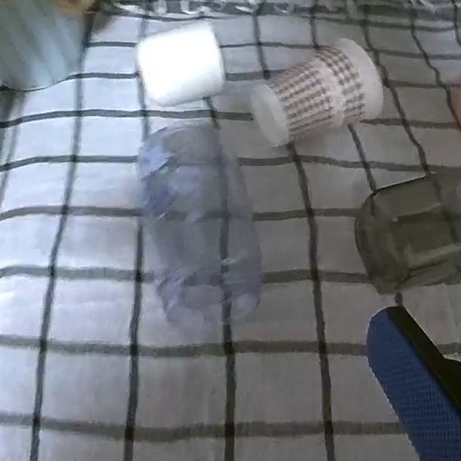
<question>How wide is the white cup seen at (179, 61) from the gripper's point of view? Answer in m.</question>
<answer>Close to 0.069m.</answer>
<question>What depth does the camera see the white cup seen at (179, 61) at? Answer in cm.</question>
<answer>Estimated at 37.6cm.</answer>
